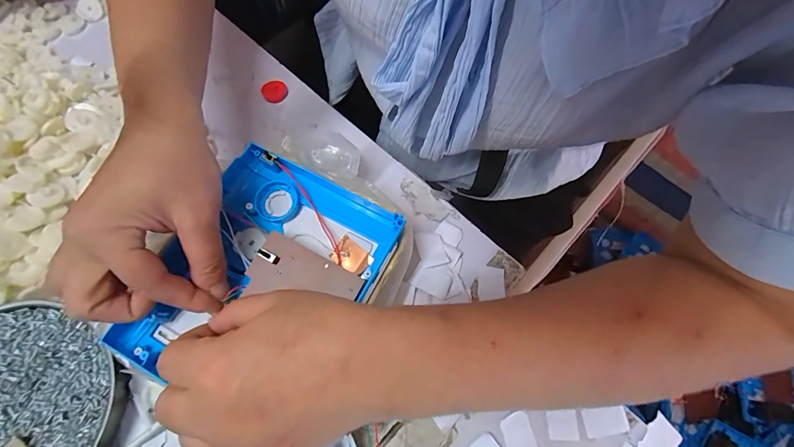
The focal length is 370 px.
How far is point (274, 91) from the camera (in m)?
0.343
